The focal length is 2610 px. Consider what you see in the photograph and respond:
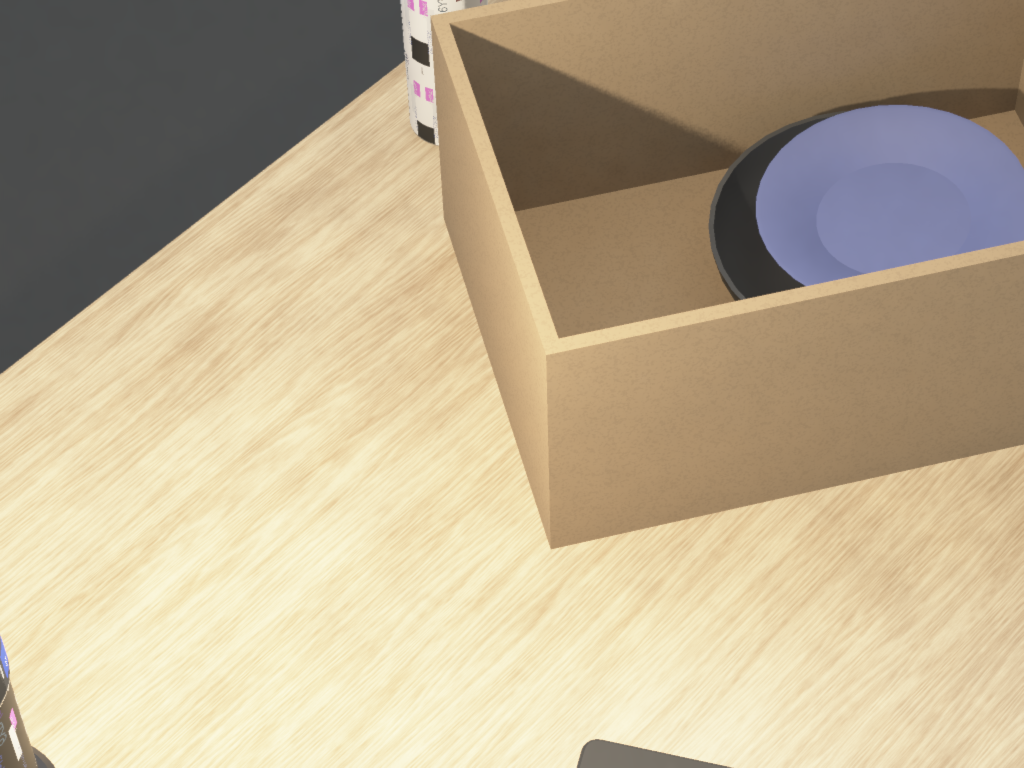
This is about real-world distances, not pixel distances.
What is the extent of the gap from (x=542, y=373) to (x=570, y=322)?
211 millimetres

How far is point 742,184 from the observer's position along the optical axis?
61.91 inches

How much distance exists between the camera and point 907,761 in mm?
1366

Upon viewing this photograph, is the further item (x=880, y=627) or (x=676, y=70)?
(x=676, y=70)

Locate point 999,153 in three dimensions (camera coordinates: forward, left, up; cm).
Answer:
(155.3, -29.0, 13.7)

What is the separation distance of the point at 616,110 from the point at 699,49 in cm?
6.3

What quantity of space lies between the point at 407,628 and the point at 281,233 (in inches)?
12.03

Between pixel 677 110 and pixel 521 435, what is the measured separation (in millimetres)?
241

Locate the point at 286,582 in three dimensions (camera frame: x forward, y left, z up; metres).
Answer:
(1.447, 0.125, -0.110)

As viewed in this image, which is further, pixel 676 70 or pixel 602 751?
pixel 676 70

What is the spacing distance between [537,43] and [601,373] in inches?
9.96

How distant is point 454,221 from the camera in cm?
156.9

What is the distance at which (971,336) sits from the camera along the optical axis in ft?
4.60

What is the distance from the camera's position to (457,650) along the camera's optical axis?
4.646 feet

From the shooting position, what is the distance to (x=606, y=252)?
1.59 meters

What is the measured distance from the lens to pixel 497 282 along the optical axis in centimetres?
144.3

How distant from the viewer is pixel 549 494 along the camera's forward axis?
141.7 cm

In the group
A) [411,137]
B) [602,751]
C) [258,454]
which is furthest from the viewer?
[411,137]

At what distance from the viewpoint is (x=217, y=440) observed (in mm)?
1511

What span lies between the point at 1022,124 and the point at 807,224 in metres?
0.19

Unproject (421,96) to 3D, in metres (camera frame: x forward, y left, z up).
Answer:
(1.623, 0.056, 0.179)

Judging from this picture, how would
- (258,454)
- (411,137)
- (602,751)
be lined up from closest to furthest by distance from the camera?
1. (602,751)
2. (258,454)
3. (411,137)
